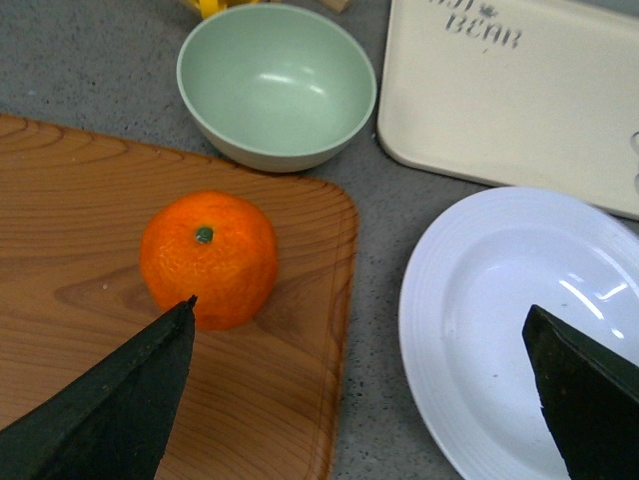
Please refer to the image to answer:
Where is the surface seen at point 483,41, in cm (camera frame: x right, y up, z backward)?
(17.4, 21.5, -41.6)

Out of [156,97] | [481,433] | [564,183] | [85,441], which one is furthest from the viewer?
[564,183]

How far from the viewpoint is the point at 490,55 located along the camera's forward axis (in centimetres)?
40.8

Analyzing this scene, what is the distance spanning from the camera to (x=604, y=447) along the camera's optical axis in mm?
75

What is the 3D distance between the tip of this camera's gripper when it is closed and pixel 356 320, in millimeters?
176

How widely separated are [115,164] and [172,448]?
18.8 centimetres

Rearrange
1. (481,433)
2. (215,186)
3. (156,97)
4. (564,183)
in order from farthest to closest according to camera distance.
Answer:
(564,183)
(156,97)
(215,186)
(481,433)

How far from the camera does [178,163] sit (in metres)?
0.28

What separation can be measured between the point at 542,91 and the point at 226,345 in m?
0.39

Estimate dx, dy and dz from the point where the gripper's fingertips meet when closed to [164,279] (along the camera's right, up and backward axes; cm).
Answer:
(-8.3, 0.3, -8.4)

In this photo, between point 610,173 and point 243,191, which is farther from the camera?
point 610,173

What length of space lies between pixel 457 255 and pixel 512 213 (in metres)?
0.06

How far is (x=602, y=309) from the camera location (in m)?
0.30

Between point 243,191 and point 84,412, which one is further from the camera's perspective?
point 243,191

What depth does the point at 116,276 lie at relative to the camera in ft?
0.81

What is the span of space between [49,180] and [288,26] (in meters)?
0.20

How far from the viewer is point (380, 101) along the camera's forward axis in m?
0.34

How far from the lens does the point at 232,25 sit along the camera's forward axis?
0.957 feet

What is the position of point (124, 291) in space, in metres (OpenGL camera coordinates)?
(-0.119, -0.028, -0.243)

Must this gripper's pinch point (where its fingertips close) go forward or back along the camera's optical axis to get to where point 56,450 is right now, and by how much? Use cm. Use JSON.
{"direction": "back", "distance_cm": 4.5}

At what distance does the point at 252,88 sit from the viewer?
1.051 ft

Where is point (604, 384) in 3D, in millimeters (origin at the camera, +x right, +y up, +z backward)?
(54, -26, -74)

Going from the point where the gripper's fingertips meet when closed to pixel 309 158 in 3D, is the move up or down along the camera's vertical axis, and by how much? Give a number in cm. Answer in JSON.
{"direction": "up", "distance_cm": 7.5}

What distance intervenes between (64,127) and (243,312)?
0.20 metres

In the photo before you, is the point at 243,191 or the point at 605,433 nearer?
the point at 605,433

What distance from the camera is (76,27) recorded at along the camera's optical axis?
334mm

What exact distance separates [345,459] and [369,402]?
36mm
